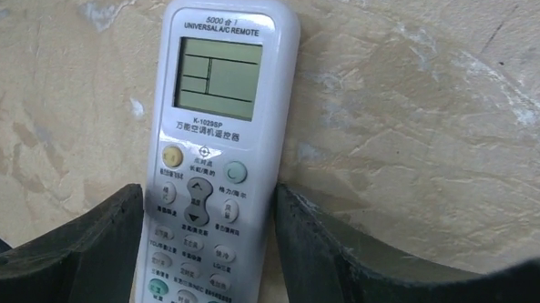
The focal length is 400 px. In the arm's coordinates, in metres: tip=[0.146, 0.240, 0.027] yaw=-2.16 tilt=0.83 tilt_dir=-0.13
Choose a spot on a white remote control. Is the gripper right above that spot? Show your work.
White remote control: at (229, 35)
Spot straight below the gripper: (207, 194)
Error right in the picture: about 0.011 m
Error up in the picture: about 0.057 m
Picture right, in the arm's axes = (cos(yaw), sin(yaw)) = (cos(-2.16), sin(-2.16)) = (-0.556, -0.831)
Picture up, in the arm's axes = (-sin(yaw), cos(yaw)) = (0.831, -0.556)
Move = error right * picture right + error up * picture up = 0.011 * (-0.556, -0.831) + 0.057 * (0.831, -0.556) = (0.041, -0.041) m
Goal = tip + move = (0.146, 0.240) + (0.041, -0.041) = (0.187, 0.199) m
Distance to move = sqrt(0.041^2 + (-0.041)^2) = 0.058 m
Lined up (within 0.02 m)? 0.058 >= 0.02, so no
